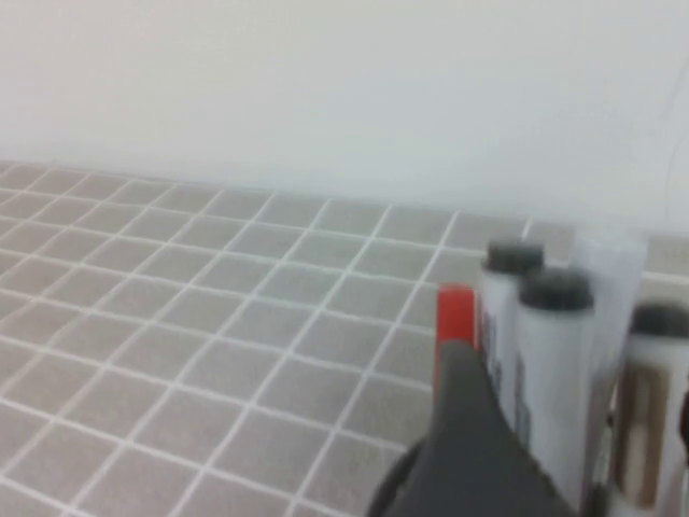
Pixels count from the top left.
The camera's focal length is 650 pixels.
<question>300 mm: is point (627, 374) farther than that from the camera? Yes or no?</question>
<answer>No.</answer>
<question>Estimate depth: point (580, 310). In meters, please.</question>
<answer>0.138 m.</answer>
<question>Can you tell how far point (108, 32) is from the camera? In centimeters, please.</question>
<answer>53.2 cm.</answer>
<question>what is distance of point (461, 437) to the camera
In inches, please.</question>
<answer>3.0 in.</answer>
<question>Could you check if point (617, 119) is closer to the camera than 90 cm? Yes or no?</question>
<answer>Yes.</answer>
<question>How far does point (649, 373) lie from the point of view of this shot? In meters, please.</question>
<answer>0.147 m.</answer>
